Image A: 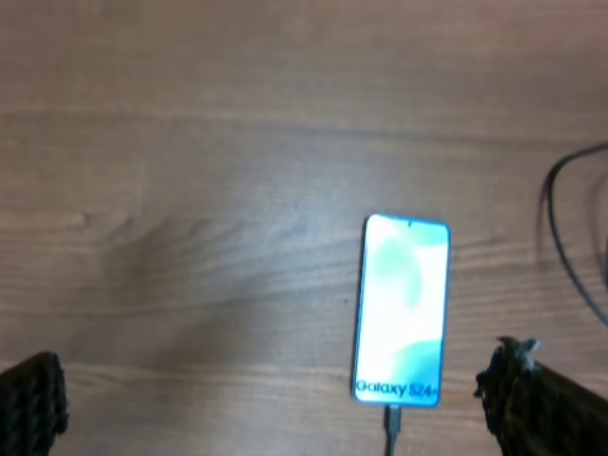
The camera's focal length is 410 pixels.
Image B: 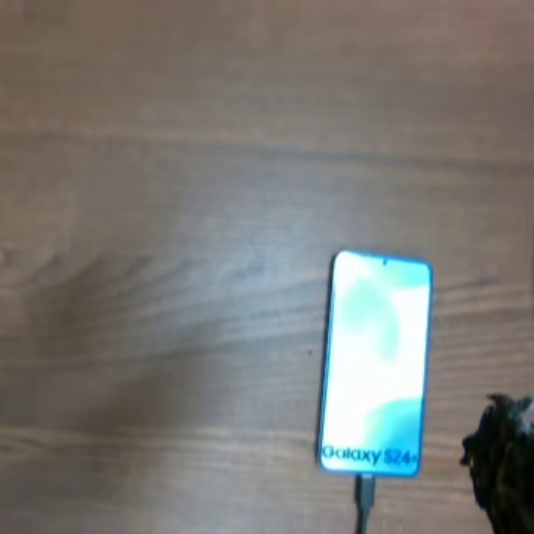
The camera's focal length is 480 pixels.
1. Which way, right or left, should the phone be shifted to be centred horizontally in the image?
left
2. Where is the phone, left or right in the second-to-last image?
right
